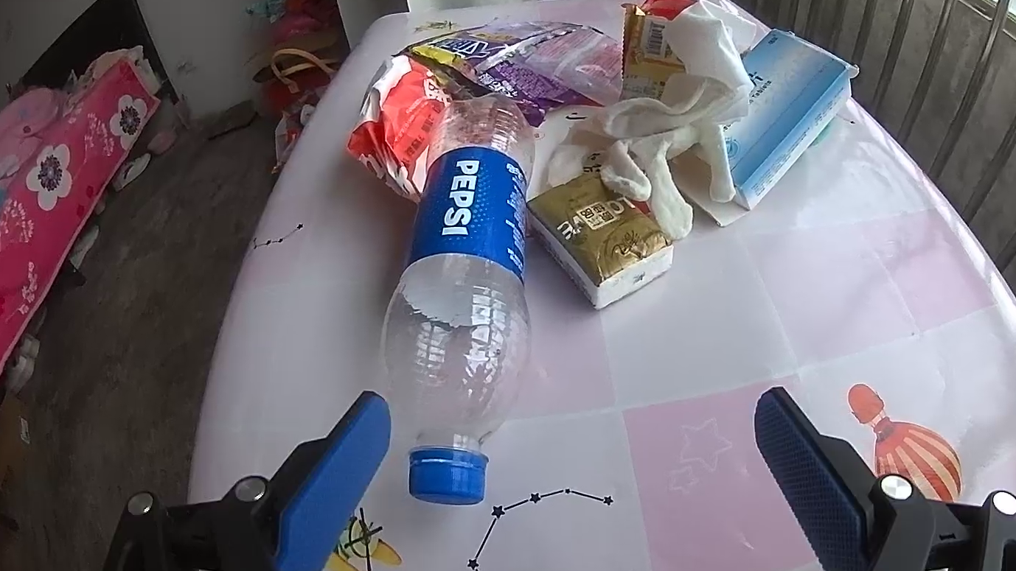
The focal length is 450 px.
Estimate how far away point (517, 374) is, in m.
0.181
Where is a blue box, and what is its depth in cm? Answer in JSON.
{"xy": [785, 118], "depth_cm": 25.8}
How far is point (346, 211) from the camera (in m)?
0.295
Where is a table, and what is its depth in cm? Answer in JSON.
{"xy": [829, 303], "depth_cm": 23.4}
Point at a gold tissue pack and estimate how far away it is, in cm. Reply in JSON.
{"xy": [604, 240], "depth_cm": 23.2}
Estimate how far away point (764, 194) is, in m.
0.292
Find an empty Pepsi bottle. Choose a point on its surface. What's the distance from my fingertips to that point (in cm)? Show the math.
Where the fingertips would meet: at (571, 389), depth ≈ 13.1 cm
Empty Pepsi bottle: at (463, 303), depth ≈ 17.8 cm
Ahead = object depth − fingertip depth = 17.8 − 13.1 = 4.7 cm
Right of the fingertips ≈ -4.4 cm
Down from the fingertips ≈ -2.2 cm
Straight-line distance = √(ahead² + right² + down²) = √(4.7² + (-4.4)² + (-2.2)²) = 6.8 cm
